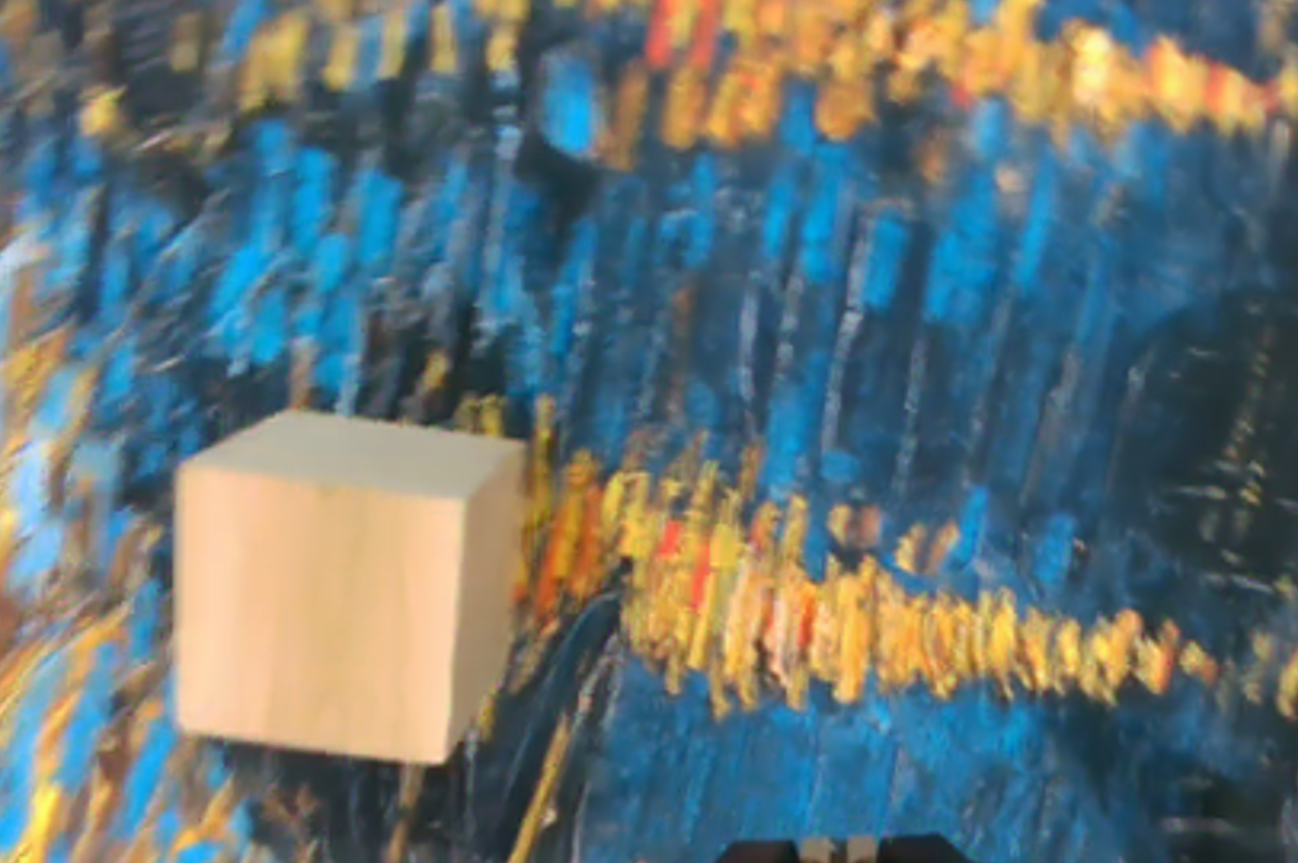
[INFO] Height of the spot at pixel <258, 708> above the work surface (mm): 60
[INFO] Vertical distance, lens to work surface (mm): 349
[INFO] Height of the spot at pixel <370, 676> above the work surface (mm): 59
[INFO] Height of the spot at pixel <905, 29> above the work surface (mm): 0
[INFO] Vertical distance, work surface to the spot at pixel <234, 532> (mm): 60
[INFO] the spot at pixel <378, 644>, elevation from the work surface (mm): 59
